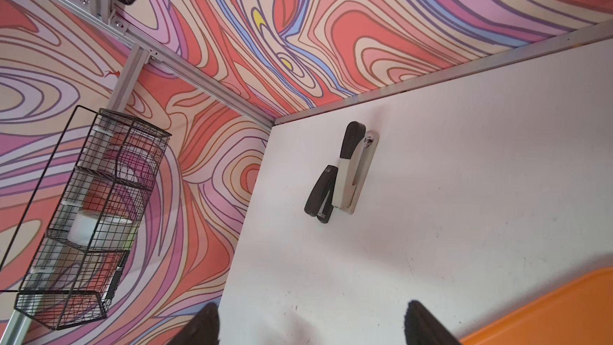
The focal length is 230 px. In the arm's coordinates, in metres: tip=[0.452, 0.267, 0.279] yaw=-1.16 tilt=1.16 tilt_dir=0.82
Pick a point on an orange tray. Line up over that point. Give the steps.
Orange tray: pixel (582, 339)
Going straight down, the gripper lands at: (474, 325)
Error right in the picture ≈ 0.082 m
Error up in the picture ≈ -0.010 m
Picture right, in the arm's axes = (cos(yaw), sin(yaw)) = (cos(-1.16), sin(-1.16)) = (0.399, -0.917)
Picture up, in the arm's axes = (-sin(yaw), cos(yaw)) = (0.917, 0.399)
Move = error right × picture right + error up × picture up = 0.082 × (0.399, -0.917) + (-0.010) × (0.917, 0.399) = (0.024, -0.079) m
Target = tip + move = (0.452, 0.267) + (0.024, -0.079) = (0.476, 0.188) m
Distance to move = √(0.024² + (-0.079)²) = 0.083 m
Lined up before the move (within 0.02 m)? 0.083 ≥ 0.02, so no
